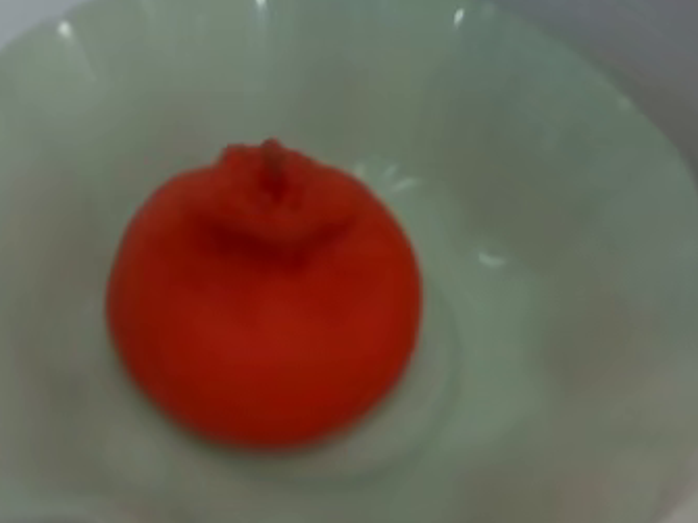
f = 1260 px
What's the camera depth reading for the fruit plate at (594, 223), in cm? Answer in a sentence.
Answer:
It's 36.2 cm away.
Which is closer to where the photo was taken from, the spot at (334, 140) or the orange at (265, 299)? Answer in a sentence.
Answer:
The orange at (265, 299) is closer.
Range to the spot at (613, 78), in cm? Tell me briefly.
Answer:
Maybe 40.1 cm.
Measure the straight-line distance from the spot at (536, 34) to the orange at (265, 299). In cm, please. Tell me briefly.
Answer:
Estimated: 12.5 cm.
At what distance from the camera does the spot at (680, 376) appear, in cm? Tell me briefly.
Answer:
Depth: 32.7 cm.
